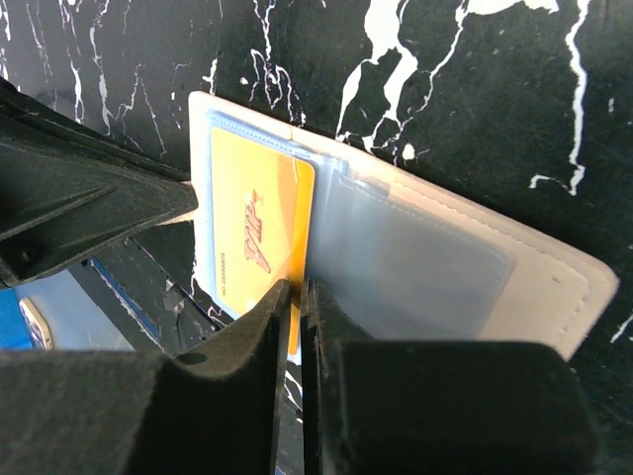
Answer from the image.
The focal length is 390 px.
which one is more distant the credit card at (x=252, y=237) or the spot at (x=390, y=429)
Comparing the spot at (x=390, y=429) and the credit card at (x=252, y=237), the more distant object is the credit card at (x=252, y=237).

Give me the range from the camera to the spot at (x=605, y=261). (Unit: centimeters)
The picture puts the spot at (x=605, y=261) at a depth of 9.1 centimeters.

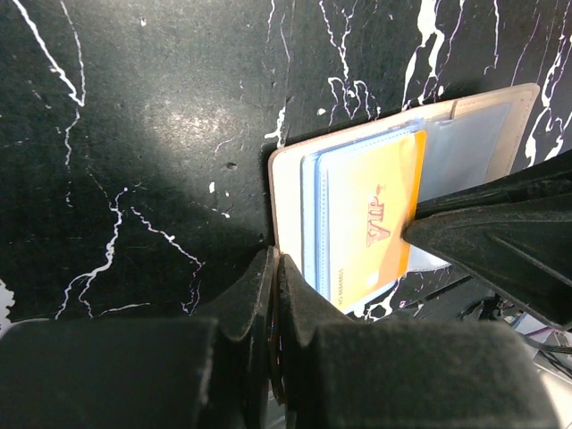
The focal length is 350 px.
which one is more distant the card holder at (x=284, y=197) or the spot at (x=268, y=58)
Comparing the spot at (x=268, y=58) and the card holder at (x=284, y=197), the more distant object is the card holder at (x=284, y=197).

Give me the range from the camera to the spot at (x=248, y=277). (Unit: centimeters)
The picture puts the spot at (x=248, y=277) at a depth of 11.3 centimeters.

